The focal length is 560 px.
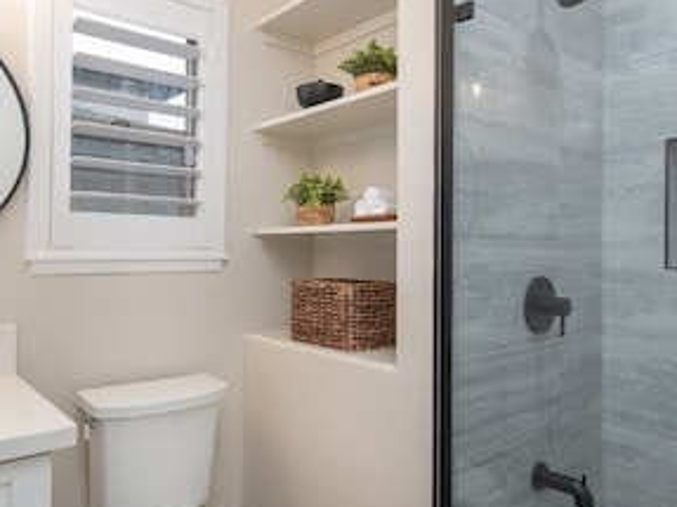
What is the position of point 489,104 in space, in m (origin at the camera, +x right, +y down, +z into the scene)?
(0.40, -0.40, 1.54)

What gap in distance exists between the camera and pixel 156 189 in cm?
184

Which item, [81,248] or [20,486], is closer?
[20,486]

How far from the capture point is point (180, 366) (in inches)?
73.1

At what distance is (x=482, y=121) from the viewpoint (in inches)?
60.0

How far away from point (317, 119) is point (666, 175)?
45.3 inches

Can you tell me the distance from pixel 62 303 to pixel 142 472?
55cm

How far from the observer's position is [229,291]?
199 centimetres

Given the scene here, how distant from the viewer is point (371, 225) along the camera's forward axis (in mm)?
1615

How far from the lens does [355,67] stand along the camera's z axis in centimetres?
180

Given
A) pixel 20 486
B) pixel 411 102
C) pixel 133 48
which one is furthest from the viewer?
pixel 133 48

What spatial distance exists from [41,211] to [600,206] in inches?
71.2

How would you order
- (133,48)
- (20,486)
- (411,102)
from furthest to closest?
(133,48), (411,102), (20,486)

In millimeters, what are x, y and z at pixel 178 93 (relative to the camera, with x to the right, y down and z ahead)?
(-556, -548, 1881)

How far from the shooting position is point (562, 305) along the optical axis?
1707mm

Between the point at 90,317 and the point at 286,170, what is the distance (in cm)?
89

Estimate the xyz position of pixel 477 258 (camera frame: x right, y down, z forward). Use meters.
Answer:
(0.36, 0.01, 1.51)

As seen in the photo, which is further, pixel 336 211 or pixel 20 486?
pixel 336 211

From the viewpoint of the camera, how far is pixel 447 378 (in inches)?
56.5

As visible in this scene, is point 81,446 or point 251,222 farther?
point 251,222

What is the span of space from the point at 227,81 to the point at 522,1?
3.20 ft

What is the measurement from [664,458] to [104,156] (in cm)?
204

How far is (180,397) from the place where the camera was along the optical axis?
1.60 metres
